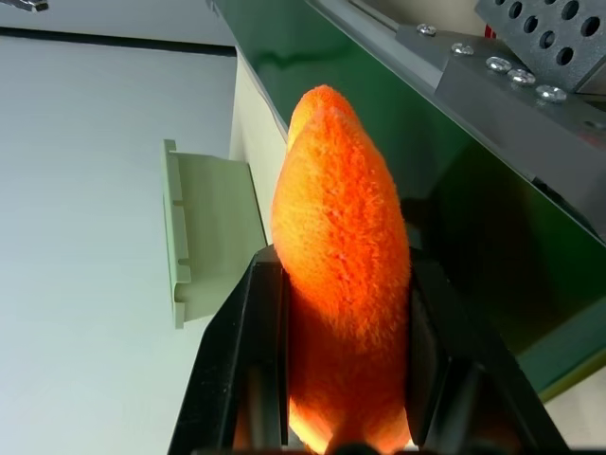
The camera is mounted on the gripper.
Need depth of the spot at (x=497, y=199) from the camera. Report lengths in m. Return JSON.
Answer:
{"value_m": 0.097}
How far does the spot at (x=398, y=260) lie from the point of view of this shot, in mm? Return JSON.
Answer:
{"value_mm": 70}
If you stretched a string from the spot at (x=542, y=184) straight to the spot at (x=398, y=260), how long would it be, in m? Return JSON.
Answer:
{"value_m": 0.048}
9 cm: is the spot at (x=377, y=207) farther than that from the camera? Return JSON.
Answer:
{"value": false}
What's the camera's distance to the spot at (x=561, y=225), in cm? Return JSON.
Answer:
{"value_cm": 8.5}
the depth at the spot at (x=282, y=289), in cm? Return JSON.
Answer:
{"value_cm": 7.0}
